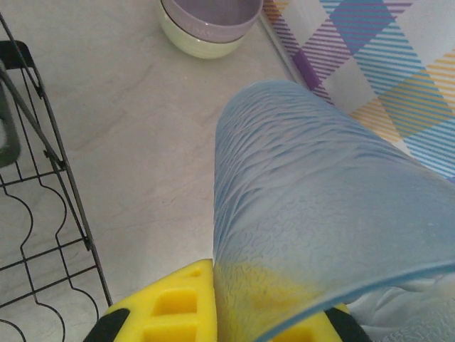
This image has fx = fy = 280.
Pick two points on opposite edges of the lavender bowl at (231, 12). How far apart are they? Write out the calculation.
Real size ≈ 11.5 cm
Opposite edges: (175, 21), (254, 21)
Size in pixels = 254 − 175 = 79 px
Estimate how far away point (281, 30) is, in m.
0.622
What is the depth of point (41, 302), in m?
0.322
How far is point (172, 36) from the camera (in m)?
0.427
